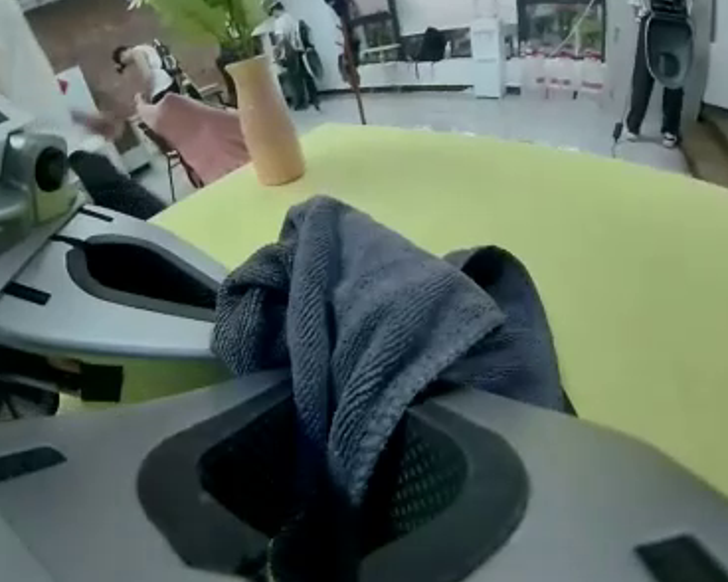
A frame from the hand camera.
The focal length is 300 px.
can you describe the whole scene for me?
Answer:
a wrist camera looks out over a yellow-green table while the gripper holds a bunched-up dark cloth. a tan vase with green leaves stands near the table's edge, with something pink beside it. behind that is a bright room with a pale floor, windows and a few people.
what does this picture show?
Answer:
a robot gripper holding a dark grey cloth over a yellow-green table, with a vase and some people in the background.
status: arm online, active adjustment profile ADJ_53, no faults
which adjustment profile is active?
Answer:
ADJ_53
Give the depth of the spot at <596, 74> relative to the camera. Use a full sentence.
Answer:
The distance from the camera to the spot at <596, 74> is 2025 mm.
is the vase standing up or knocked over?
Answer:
standing upright
